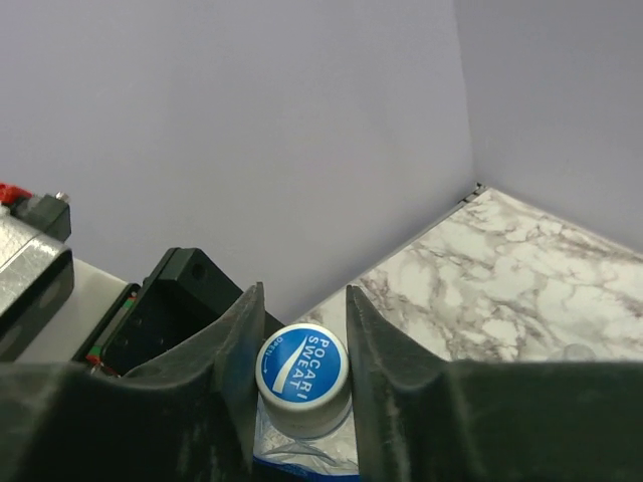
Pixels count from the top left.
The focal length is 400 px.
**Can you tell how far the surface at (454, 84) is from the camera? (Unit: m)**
0.748

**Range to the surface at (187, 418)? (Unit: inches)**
2.6

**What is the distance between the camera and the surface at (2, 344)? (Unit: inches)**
5.0

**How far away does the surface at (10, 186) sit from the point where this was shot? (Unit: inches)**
5.4

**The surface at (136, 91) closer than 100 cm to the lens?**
yep

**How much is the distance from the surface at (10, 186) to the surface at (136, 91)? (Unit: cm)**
42.0

